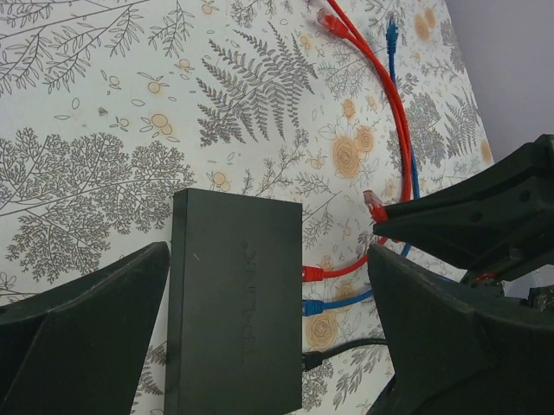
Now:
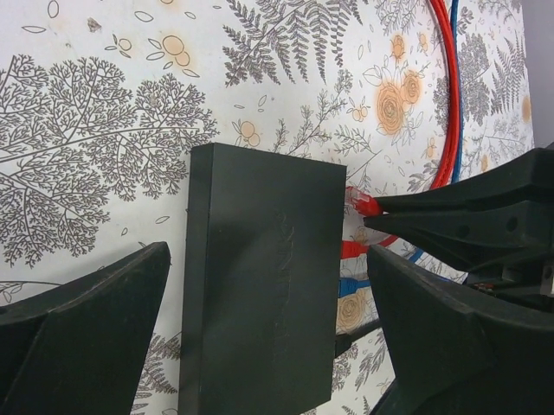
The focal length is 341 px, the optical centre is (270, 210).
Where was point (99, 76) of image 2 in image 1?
[105, 145]
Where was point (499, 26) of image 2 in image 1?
[446, 85]
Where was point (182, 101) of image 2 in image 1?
[166, 159]
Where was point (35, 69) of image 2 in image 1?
[61, 143]
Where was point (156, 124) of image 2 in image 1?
[146, 177]
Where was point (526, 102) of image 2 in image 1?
[485, 145]
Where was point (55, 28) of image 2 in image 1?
[76, 116]
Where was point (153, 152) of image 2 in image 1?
[144, 197]
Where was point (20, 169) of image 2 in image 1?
[47, 211]
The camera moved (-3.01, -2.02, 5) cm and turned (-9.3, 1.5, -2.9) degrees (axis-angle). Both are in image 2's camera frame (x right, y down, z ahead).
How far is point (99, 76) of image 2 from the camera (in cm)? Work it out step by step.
In image 1: (105, 145)
Lens distortion: small
Corrected for the turn = (105, 145) rotated by (9.3, -1.5, 2.9) degrees = (91, 75)
Parallax in x = 91 - 99 = -8 px, too small to triangulate
Estimated depth ≈ 15.4 cm
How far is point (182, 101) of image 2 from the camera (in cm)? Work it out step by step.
In image 1: (166, 159)
Lens distortion: small
Corrected for the turn = (166, 159) rotated by (9.3, -1.5, 2.9) degrees = (156, 94)
Parallax in x = 156 - 182 = -26 px
Pixels from centre = 156 - 270 = -114 px
Depth = (focal length × move right - pixels from centre × move ahead) / parallax = (341 × (-3.01) - (-114) × 5) / (-26) = (-1026.41 - (-570)) / (-26) = -456.41 / (-26) = 17.6 cm
